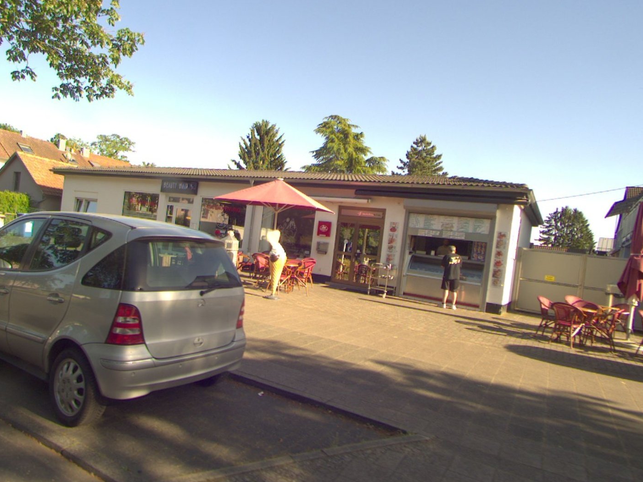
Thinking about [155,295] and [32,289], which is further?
[32,289]

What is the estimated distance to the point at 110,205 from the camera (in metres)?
20.5

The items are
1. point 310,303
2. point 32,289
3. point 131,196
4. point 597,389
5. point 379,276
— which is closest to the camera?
point 32,289

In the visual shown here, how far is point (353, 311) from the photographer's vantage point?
1039cm

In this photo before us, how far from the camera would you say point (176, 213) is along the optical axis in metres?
18.8

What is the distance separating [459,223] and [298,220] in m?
8.02

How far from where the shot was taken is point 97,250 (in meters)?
3.41

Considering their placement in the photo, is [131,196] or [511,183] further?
[131,196]

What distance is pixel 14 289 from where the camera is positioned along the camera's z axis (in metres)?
3.66

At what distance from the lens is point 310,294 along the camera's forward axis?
40.3 ft

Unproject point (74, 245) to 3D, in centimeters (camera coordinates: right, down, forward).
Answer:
(-232, 3, 406)

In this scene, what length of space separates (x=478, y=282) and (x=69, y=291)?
467 inches

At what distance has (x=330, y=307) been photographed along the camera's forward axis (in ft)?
34.2

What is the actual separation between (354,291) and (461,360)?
24.2 feet

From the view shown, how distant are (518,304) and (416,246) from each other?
13.8 feet

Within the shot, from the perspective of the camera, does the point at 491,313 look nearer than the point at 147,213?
Yes

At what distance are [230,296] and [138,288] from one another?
992 millimetres

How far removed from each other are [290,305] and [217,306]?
20.5 feet

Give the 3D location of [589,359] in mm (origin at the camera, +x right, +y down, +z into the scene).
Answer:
(4629, 1979, 8284)

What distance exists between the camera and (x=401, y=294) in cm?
1423

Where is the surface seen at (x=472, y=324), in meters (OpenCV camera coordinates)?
(3.40, 1.83, 10.64)

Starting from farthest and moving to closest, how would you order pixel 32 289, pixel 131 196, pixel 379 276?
pixel 131 196, pixel 379 276, pixel 32 289

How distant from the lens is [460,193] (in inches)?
524
